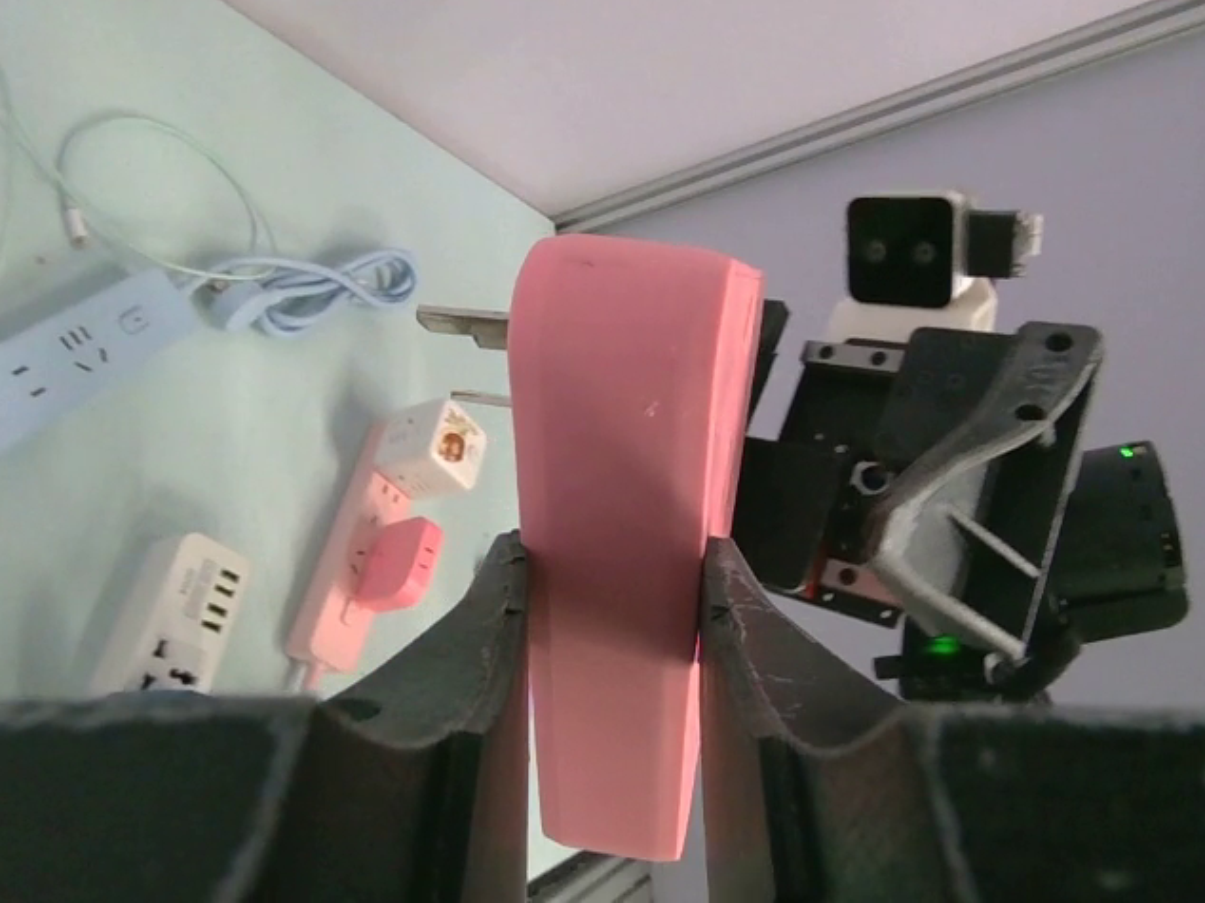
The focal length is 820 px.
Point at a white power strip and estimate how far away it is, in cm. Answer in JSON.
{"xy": [179, 613], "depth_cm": 45.5}
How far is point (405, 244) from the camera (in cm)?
74.4
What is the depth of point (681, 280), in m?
0.11
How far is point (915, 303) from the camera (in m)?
0.31
